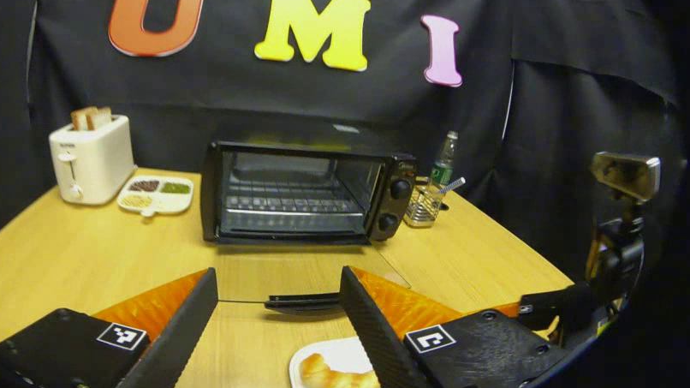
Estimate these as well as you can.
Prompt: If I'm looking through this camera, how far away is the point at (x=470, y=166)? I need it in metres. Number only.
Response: 0.991

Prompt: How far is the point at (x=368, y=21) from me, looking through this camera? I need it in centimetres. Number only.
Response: 64.6

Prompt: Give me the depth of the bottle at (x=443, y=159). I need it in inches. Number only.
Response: 26.4

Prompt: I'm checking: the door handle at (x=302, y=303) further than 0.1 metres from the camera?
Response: Yes

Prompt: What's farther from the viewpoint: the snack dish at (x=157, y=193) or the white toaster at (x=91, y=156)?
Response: snack dish

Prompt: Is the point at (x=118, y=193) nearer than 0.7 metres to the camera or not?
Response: Yes

